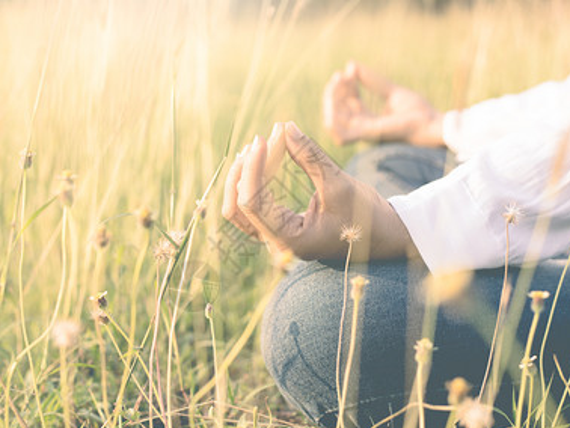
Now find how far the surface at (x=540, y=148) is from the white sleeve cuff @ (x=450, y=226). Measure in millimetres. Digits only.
96
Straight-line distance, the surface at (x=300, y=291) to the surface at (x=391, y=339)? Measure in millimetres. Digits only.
93
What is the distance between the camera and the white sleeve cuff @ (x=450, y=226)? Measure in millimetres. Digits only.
795
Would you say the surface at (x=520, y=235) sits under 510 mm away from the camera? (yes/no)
No
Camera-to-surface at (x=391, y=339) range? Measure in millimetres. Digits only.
823
